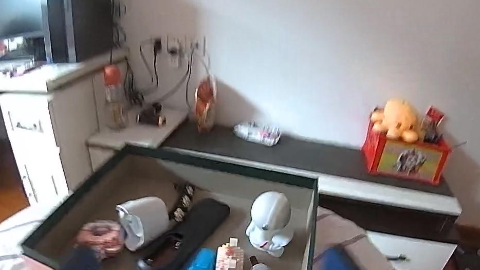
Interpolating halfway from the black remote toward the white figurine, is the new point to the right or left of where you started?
right

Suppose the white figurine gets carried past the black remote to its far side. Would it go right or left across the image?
left

